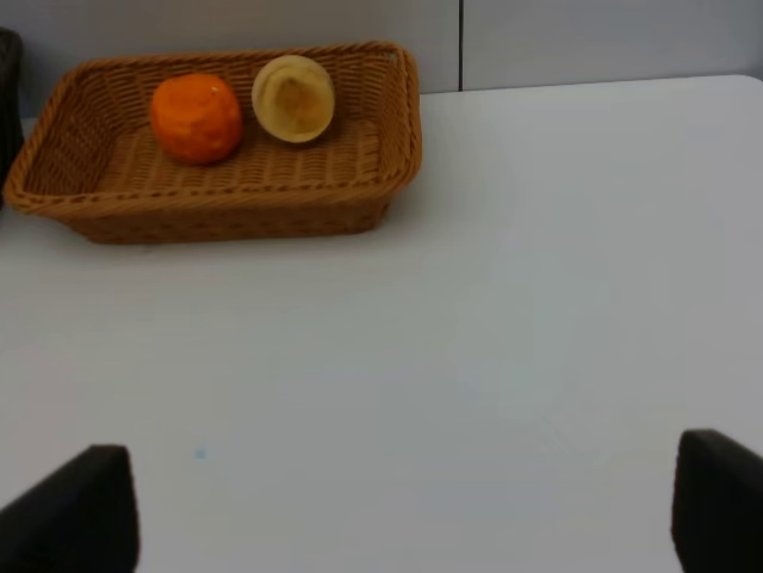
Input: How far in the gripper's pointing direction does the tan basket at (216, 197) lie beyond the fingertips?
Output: The tan basket at (216, 197): 36.3 centimeters.
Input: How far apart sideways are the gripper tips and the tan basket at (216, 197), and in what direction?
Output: About 11.0 centimeters to the left, I think.
